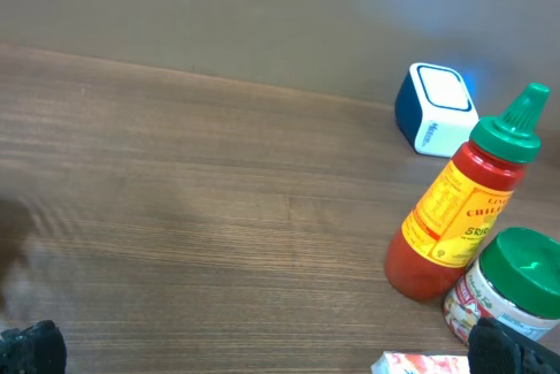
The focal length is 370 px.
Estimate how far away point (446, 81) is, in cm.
53.6
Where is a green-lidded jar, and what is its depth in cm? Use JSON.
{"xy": [526, 283], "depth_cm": 24.2}
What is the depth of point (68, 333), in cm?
24.3
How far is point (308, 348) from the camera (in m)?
0.27
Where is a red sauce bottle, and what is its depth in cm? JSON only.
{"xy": [447, 224], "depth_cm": 27.0}
